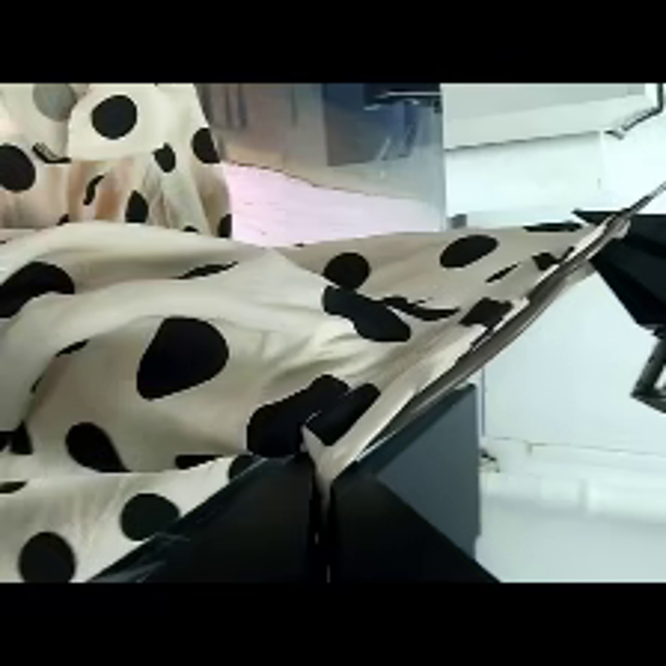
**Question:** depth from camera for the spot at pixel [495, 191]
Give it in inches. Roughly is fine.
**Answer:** 96 inches.

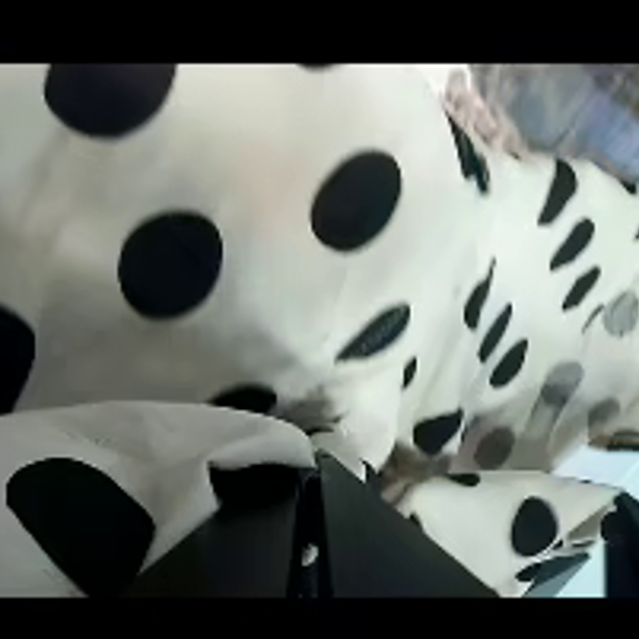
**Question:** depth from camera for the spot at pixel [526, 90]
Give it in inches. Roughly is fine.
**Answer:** 11 inches.

